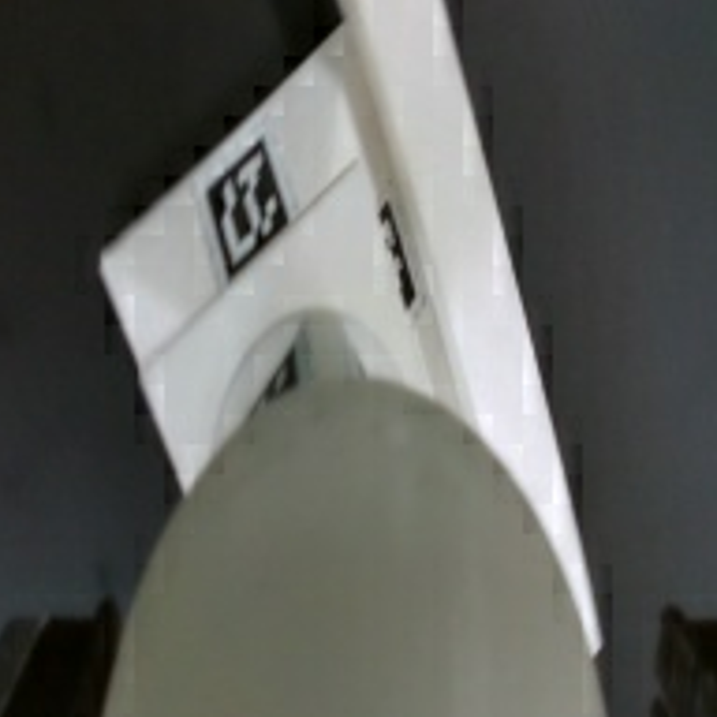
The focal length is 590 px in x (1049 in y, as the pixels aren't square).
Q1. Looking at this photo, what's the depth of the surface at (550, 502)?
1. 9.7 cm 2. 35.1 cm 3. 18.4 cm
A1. 3.

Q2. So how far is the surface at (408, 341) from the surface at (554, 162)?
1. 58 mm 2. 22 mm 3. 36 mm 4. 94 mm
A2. 4.

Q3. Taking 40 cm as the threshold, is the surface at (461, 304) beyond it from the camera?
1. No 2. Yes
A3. 1.

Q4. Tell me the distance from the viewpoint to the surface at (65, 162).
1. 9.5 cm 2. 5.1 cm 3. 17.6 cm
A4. 3.

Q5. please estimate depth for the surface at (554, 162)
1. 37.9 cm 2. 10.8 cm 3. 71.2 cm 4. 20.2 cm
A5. 4.

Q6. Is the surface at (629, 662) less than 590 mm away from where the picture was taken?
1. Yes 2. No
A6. 1.

